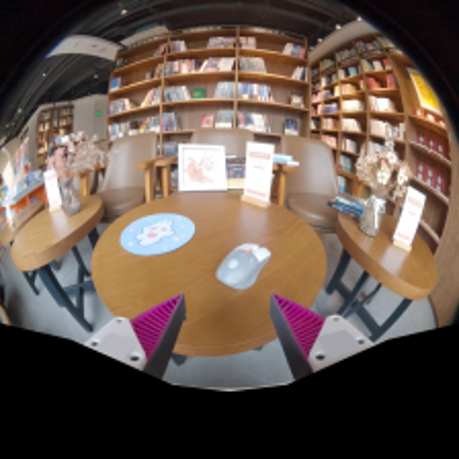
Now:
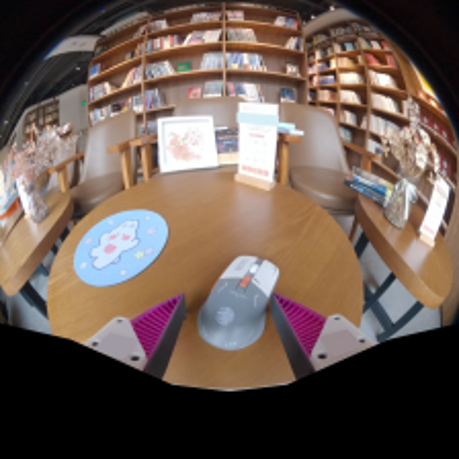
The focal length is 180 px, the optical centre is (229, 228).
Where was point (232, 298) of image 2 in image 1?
[238, 254]
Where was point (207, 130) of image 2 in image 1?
[219, 158]
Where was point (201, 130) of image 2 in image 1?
[214, 157]
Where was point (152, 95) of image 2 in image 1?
[169, 118]
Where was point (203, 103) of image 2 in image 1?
[216, 133]
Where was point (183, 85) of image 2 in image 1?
[197, 110]
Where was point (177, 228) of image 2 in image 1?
[201, 226]
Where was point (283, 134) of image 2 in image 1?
[281, 164]
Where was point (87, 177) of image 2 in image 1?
[107, 187]
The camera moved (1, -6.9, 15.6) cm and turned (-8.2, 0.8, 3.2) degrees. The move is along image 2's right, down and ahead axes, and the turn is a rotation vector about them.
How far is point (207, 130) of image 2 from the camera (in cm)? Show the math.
Same point in image 1: (219, 158)
Lens distortion: too large to triangulate
Depth by eye ≈ 81.0 cm
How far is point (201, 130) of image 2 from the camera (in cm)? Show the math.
Same point in image 1: (214, 157)
Lens distortion: too large to triangulate
Depth by eye ≈ 80.3 cm
